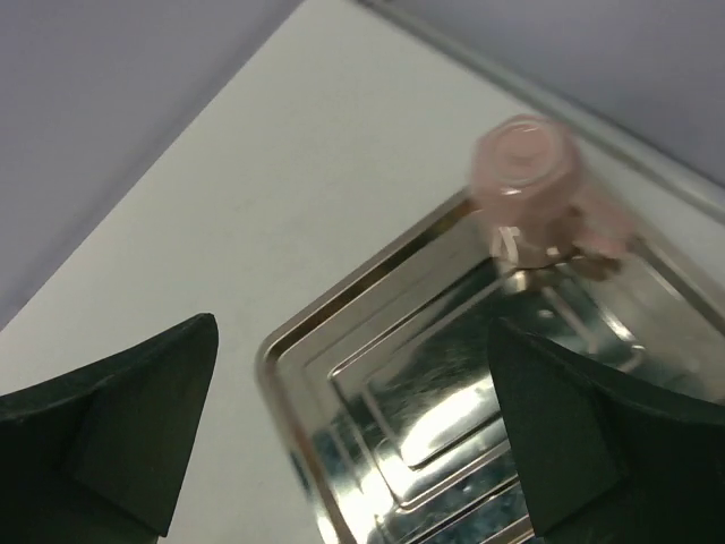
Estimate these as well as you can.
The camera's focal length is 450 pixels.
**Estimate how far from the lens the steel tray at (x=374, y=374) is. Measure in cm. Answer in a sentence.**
From the viewpoint of this photo, the steel tray at (x=374, y=374) is 38.9 centimeters away.

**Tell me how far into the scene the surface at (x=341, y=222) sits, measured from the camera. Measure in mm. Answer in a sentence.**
The distance between the lens and the surface at (x=341, y=222) is 452 millimeters.

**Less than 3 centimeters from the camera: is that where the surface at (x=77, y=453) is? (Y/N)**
N

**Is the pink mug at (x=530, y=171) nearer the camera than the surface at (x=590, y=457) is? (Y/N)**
N

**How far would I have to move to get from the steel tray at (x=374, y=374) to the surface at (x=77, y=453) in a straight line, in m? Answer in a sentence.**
The steel tray at (x=374, y=374) and the surface at (x=77, y=453) are 0.325 meters apart.

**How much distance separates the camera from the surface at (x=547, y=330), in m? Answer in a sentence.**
The depth of the surface at (x=547, y=330) is 0.346 meters.

